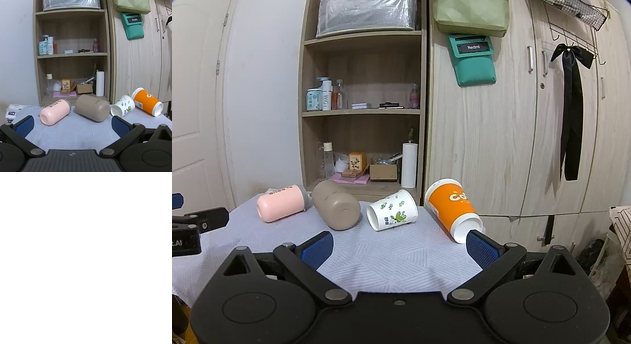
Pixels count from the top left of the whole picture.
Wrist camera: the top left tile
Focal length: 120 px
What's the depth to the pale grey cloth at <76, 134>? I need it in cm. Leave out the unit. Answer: 33.6
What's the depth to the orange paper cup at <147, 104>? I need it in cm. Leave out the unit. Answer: 40.4
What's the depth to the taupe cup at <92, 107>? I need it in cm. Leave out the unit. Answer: 38.4
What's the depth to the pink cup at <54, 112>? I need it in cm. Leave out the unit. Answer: 38.2
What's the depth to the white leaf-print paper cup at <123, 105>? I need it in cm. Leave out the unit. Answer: 39.5
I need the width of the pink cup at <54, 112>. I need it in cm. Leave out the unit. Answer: 6.1
